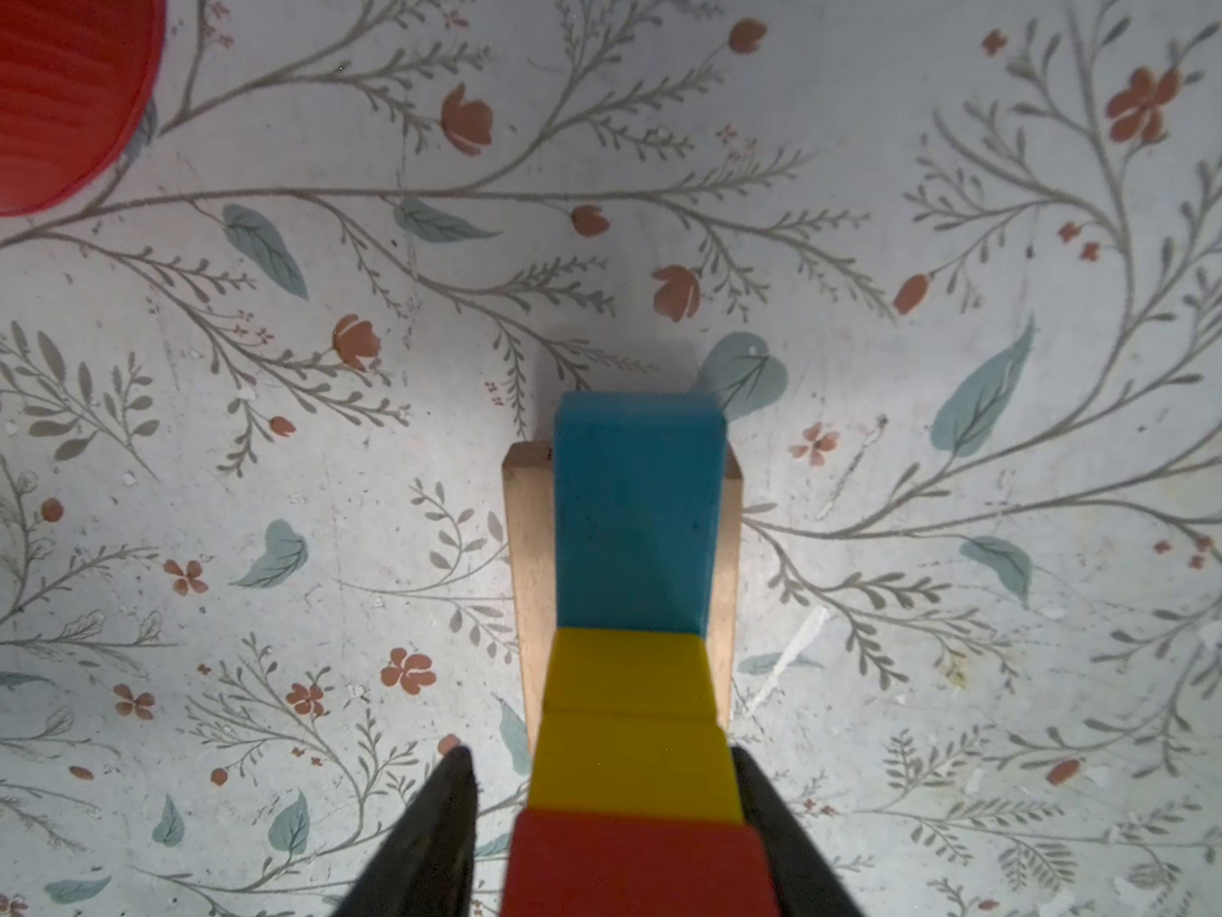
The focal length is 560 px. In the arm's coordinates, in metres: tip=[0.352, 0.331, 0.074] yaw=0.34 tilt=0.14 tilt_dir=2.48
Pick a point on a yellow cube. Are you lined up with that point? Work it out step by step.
Yellow cube: at (613, 763)
Spot straight below the gripper: (609, 574)
Gap right in the picture ≈ 0.005 m
Gap up in the picture ≈ 0.016 m, ignoring height (the point only appears below the landing spot because of the viewpoint)
Picture right, in the arm's axes = (cos(yaw), sin(yaw)) = (cos(0.34), sin(0.34)) = (0.943, 0.333)
Picture up, in the arm's axes = (-sin(yaw), cos(yaw)) = (-0.333, 0.943)
Move = gap right × picture right + gap up × picture up = 0.005 × (0.943, 0.333) + 0.016 × (-0.333, 0.943) = (-0.001, 0.017) m
Target = tip + move = (0.352, 0.331) + (-0.001, 0.017) = (0.351, 0.348) m
Distance to move = √((-0.001)² + 0.017²) = 0.017 m
Lined up (within 0.02 m)? 0.017 < 0.02, so yes
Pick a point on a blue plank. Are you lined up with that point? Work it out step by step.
Blue plank: at (640, 448)
Spot straight below the gripper: (609, 574)
Gap right in the picture ≈ 0.007 m
Gap up in the picture ≈ 0.050 m
Picture right, in the arm's axes = (cos(yaw), sin(yaw)) = (cos(0.34), sin(0.34)) = (0.943, 0.333)
Picture up, in the arm's axes = (-sin(yaw), cos(yaw)) = (-0.333, 0.943)
Move = gap right × picture right + gap up × picture up = 0.007 × (0.943, 0.333) + 0.050 × (-0.333, 0.943) = (-0.010, 0.049) m
Target = tip + move = (0.352, 0.331) + (-0.010, 0.049) = (0.342, 0.380) m
Distance to move = √((-0.010)² + 0.049²) = 0.050 m
Lined up (within 0.02 m)? 0.050 ≥ 0.02, so no
